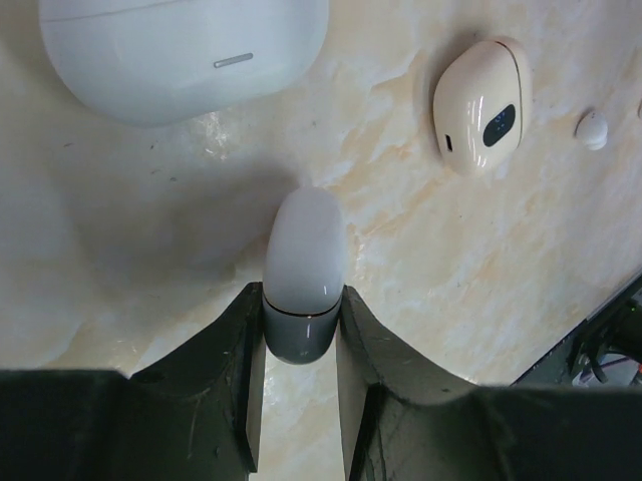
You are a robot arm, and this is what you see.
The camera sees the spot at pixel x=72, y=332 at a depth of 123 mm.
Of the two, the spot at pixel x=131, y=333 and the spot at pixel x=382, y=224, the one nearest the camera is the spot at pixel x=131, y=333.
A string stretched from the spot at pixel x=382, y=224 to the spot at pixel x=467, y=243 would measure 79 mm.
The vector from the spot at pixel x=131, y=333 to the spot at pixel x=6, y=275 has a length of 42 mm.
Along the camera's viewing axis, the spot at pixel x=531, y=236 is 301 mm out.
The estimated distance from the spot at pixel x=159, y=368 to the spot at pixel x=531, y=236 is 282 mm.
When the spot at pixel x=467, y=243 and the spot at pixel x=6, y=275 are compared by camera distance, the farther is the spot at pixel x=467, y=243.
